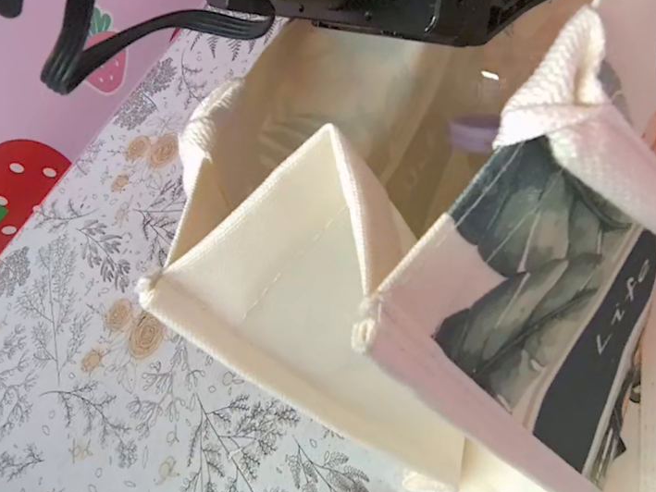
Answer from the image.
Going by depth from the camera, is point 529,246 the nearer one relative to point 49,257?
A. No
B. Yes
B. Yes
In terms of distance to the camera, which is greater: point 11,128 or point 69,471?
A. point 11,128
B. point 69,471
A. point 11,128
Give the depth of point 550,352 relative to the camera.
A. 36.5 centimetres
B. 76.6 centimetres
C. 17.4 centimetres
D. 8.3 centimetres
C. 17.4 centimetres
